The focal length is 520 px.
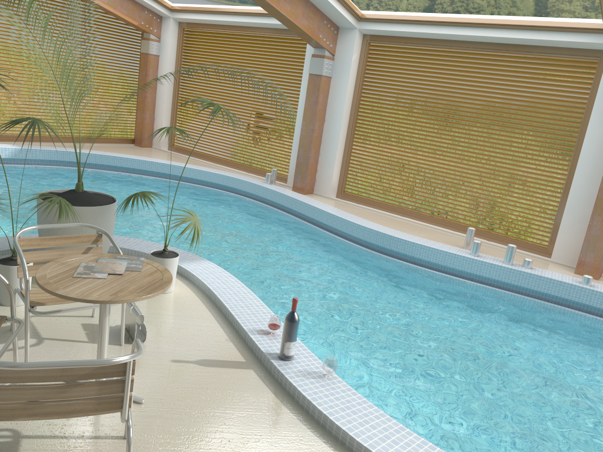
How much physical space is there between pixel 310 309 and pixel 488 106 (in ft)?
16.6

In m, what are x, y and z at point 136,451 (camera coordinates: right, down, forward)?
(-0.82, 1.12, 2.59)

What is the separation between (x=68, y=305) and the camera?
4018mm

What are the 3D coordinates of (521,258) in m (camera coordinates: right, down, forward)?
(3.20, 0.47, 7.60)

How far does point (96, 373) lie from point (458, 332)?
4.03m

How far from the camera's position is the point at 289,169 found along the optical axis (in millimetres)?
10366

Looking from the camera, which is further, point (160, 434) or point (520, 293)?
point (520, 293)

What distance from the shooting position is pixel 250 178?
10.3m

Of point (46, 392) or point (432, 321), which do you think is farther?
point (432, 321)

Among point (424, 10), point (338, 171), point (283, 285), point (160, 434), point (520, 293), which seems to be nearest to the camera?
point (160, 434)

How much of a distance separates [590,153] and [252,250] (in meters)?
4.81

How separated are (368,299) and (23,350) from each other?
3527 millimetres

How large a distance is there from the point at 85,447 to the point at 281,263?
412cm

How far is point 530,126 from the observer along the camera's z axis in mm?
8072

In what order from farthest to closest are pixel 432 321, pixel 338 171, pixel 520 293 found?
pixel 338 171 → pixel 520 293 → pixel 432 321

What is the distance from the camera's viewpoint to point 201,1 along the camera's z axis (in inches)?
661

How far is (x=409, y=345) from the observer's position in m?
4.83

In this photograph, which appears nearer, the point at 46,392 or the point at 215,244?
the point at 46,392

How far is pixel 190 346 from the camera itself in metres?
3.68

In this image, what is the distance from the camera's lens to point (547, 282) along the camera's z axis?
6535 mm

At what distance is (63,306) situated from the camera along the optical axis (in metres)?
3.98

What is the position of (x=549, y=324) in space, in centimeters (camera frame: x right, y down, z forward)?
(279, 111, 588)

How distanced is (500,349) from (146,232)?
4562 mm
